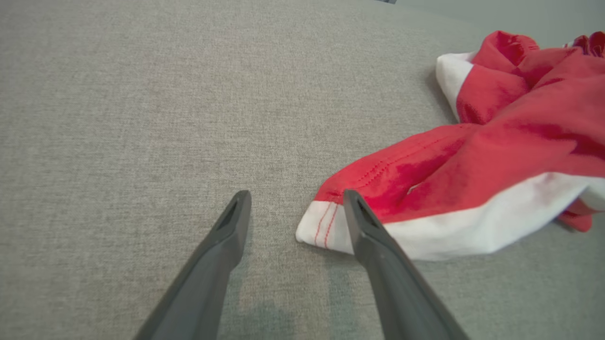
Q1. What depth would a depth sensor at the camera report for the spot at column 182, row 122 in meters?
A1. 0.143 meters

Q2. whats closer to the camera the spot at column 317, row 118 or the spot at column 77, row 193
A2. The spot at column 77, row 193

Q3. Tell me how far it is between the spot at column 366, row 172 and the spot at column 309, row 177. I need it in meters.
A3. 0.034 meters

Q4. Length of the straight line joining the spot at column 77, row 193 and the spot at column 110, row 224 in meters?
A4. 0.025 meters

